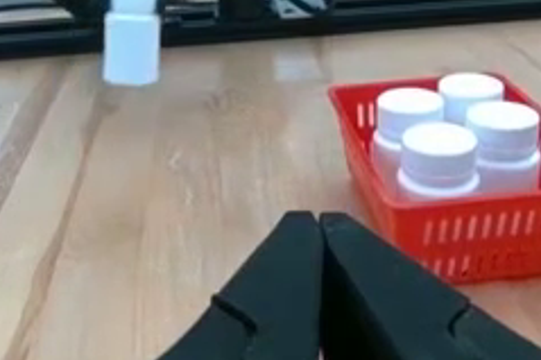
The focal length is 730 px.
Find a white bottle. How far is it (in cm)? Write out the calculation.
Position in the image: (435, 159)
Edge pixels: (438, 123), (438, 198)
Apparent size = 198 − 123 = 75 px
Physical size ≈ 3.7 cm
Depth = focal length × physical size / apparent size = 730 × 3.7 / 75 = 36.0 cm
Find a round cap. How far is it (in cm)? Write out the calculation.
Position in the image: (410, 107)
Edge pixels: (376, 115), (442, 115)
Apparent size = 442 − 376 = 66 px
Physical size ≈ 3.4 cm
Depth = focal length × physical size / apparent size = 730 × 3.4 / 66 = 37.6 cm
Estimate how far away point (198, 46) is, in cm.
74.2
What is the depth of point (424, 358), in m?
0.063
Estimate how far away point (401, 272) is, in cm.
8.2
